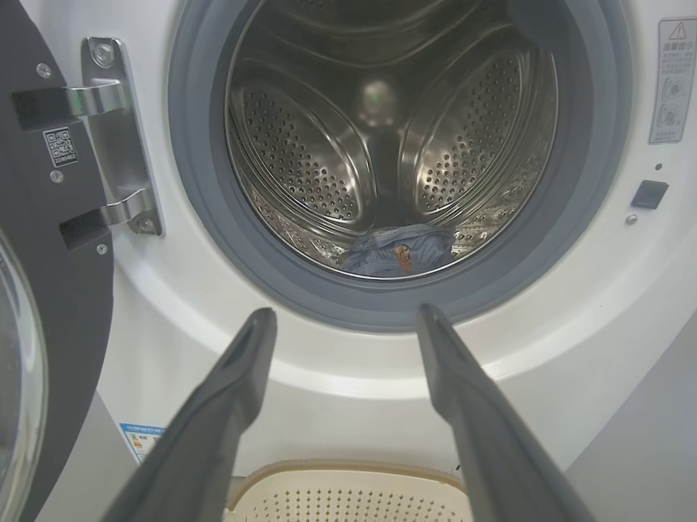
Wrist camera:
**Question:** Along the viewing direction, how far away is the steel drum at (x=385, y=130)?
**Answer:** Roughly 602 millimeters

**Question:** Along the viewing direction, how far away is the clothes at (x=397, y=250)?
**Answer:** Roughly 523 millimeters

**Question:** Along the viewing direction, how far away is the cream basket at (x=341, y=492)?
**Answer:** Roughly 410 millimeters

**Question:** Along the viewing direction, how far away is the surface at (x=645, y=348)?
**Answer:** Roughly 343 millimeters

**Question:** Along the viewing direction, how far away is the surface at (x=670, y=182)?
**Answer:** Roughly 271 millimeters

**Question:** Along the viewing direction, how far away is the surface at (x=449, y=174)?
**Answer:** Roughly 657 millimeters

